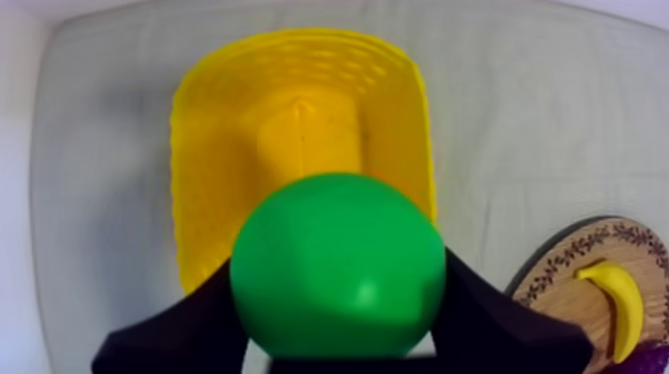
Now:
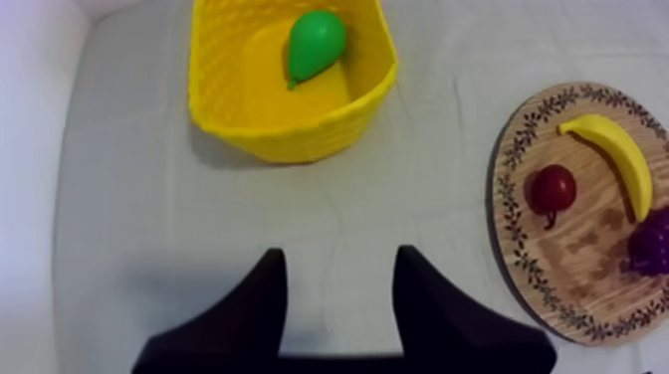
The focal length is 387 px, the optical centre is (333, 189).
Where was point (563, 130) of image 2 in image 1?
[580, 277]
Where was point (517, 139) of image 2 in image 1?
[532, 286]
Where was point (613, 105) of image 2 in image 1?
[637, 245]
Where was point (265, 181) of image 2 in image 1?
hidden
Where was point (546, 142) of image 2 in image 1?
[559, 287]
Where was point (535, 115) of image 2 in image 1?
[558, 260]
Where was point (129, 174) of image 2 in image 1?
[110, 260]
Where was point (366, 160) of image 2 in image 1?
hidden
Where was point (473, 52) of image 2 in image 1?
[518, 165]
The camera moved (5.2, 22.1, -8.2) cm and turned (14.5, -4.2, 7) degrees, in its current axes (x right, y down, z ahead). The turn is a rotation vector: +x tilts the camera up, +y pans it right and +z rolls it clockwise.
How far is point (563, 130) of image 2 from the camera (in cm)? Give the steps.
Match in image 1: (580, 277)
Lens distortion: too large to triangulate
Depth by eye ≈ 39.4 cm
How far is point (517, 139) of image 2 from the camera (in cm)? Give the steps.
Match in image 1: (532, 286)
Lens distortion: too large to triangulate
Depth by eye ≈ 40.0 cm
